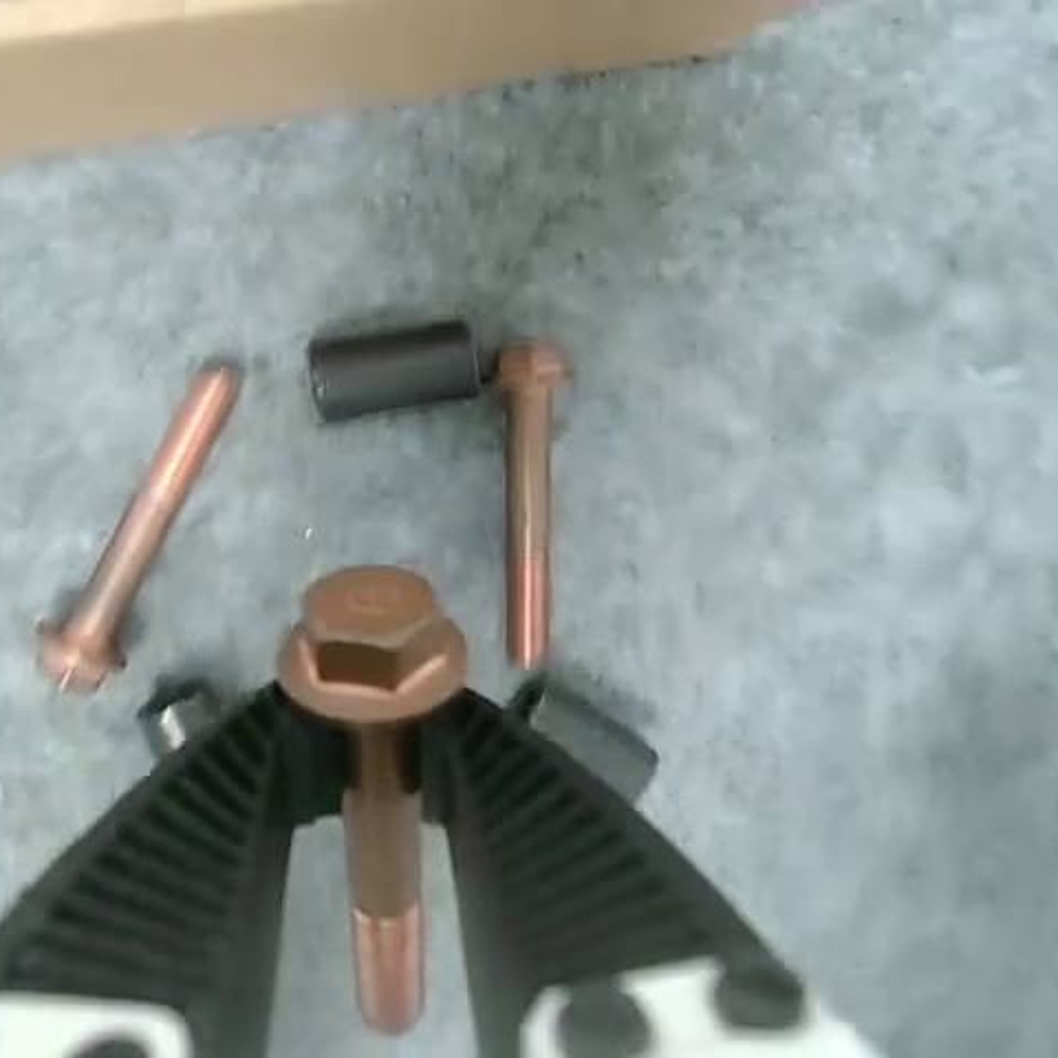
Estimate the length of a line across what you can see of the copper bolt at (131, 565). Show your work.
True span ≈ 6.9 cm
Endpoints: (57, 685), (235, 398)
Span in pixels = √((235 − 57)² + (685 − 398)²) = 338 px
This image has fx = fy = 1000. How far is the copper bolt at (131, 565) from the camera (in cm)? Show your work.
Depth = focal length × true span ÷ span in pixels = 1000 × 6.9 ÷ 338 = 20.4 cm
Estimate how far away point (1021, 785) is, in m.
0.248
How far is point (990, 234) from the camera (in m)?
0.198
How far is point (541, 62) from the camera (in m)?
0.177
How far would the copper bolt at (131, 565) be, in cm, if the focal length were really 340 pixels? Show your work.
Depth = focal length × true span ÷ span in pixels = 340 × 6.9 ÷ 338 = 6.9 cm
